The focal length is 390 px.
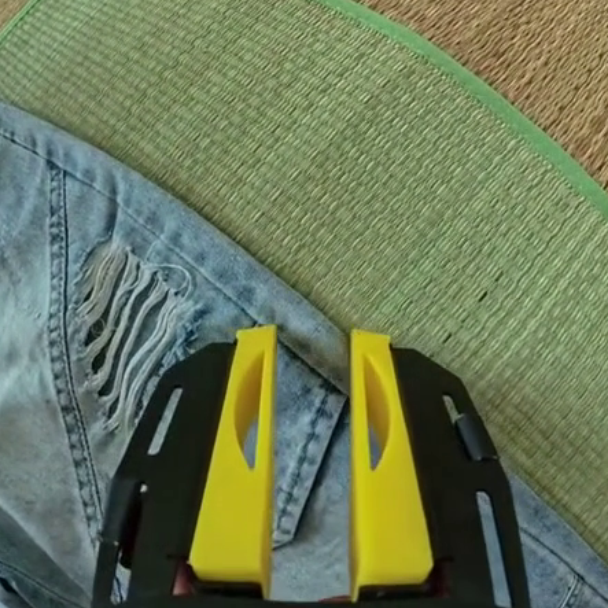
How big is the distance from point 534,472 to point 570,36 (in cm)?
27.2

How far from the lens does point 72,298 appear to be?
0.213 m

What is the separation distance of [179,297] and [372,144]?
0.133 m

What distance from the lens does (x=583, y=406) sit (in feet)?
0.588

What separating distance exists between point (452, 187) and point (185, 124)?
6.10 inches

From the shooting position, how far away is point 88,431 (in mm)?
208

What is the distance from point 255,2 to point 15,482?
13.99 inches

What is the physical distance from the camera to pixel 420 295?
19.3 cm

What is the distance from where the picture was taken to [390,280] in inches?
7.67

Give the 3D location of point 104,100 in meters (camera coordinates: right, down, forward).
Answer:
(-0.131, -0.137, 0.221)

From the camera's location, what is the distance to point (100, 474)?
0.206 m

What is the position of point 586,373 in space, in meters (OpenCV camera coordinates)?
(0.159, 0.036, 0.180)

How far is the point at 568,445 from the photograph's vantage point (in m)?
0.179

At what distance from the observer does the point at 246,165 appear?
20.7 centimetres

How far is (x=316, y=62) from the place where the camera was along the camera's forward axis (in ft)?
0.656

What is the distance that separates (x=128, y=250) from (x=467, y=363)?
0.652 feet

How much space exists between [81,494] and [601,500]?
33.0 centimetres

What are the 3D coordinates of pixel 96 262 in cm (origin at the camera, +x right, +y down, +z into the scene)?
(-12.4, -2.7, 21.5)
